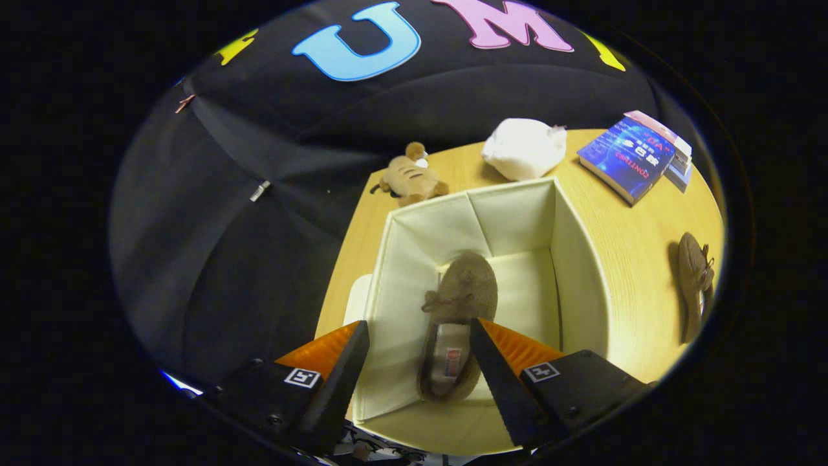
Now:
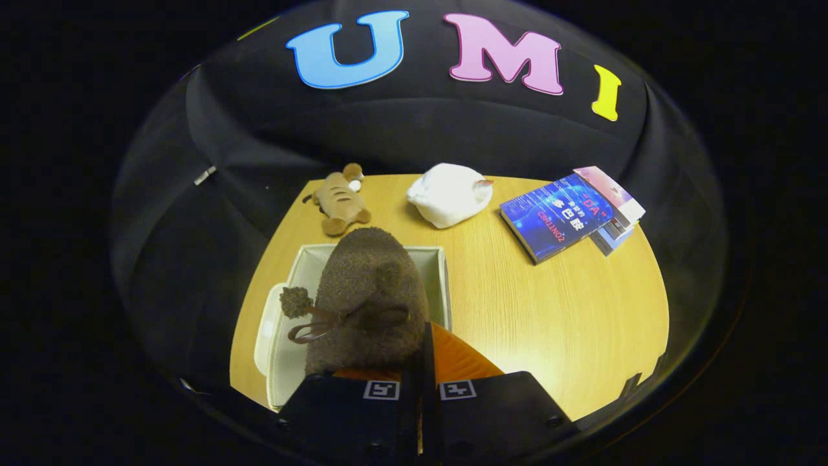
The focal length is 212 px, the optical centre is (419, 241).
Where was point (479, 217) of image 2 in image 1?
[560, 168]
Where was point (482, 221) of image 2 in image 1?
[565, 172]
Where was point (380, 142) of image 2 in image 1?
[433, 119]
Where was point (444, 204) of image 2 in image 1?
[525, 156]
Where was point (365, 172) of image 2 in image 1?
[427, 150]
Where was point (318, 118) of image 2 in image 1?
[361, 110]
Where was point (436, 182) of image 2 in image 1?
[509, 136]
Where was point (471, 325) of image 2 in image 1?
hidden
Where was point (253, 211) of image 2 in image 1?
[320, 217]
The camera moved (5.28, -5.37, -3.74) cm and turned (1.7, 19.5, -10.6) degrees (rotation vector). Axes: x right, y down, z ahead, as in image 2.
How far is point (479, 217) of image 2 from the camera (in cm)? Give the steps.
Same point in image 1: (560, 168)
Lens distortion: too large to triangulate
Estimated depth ≈ 48.3 cm
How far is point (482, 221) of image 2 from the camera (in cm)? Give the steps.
Same point in image 1: (565, 172)
Lens distortion: too large to triangulate
Estimated depth ≈ 47.4 cm
